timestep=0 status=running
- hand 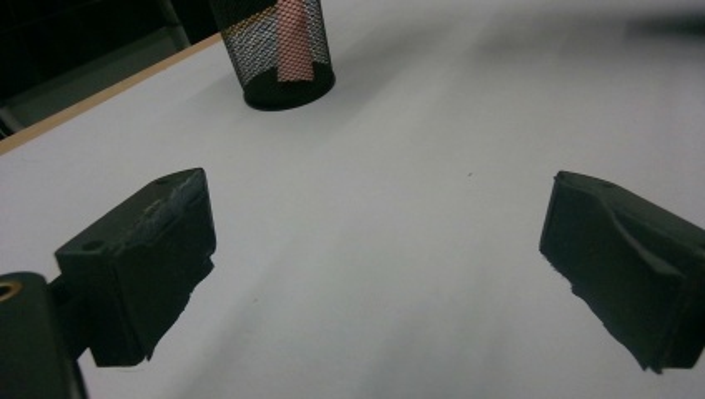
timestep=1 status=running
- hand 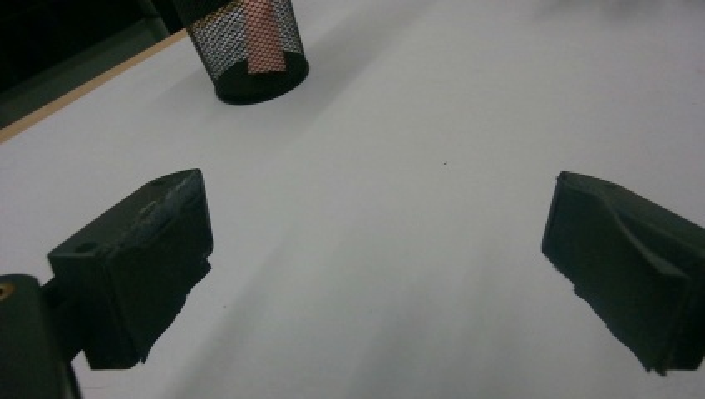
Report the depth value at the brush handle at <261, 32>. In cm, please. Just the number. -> 26.4
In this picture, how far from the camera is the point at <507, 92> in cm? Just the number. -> 24.1
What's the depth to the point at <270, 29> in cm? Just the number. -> 26.6
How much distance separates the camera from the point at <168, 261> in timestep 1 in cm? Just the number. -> 7.6
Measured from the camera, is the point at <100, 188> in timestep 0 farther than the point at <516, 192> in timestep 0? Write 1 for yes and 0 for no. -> 1
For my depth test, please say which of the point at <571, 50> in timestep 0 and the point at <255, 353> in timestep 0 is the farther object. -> point at <571, 50> in timestep 0
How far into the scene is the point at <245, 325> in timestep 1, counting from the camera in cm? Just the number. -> 15.4
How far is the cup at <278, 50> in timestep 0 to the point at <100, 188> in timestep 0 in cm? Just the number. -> 16.3
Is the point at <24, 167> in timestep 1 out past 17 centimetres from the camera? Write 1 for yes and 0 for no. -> 1
